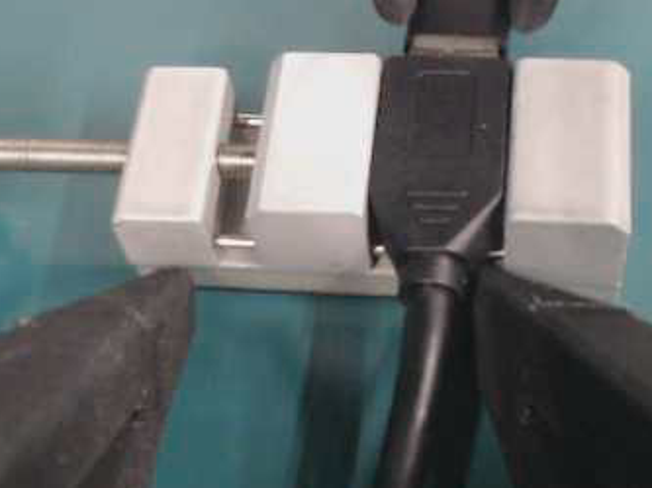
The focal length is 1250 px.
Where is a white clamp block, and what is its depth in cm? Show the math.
Location: (568, 202)
Edge pixels: (507, 175), (630, 182)
Size in the image = √((630 - 507)² + (182 - 175)²) = 123 px
Real size ≈ 1.3 cm
Distance from the camera = focal length × real size / size in the image = 1250 × 1.3 / 123 = 13.2 cm
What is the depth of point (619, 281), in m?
0.141
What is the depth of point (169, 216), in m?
0.144
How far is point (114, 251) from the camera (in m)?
0.164
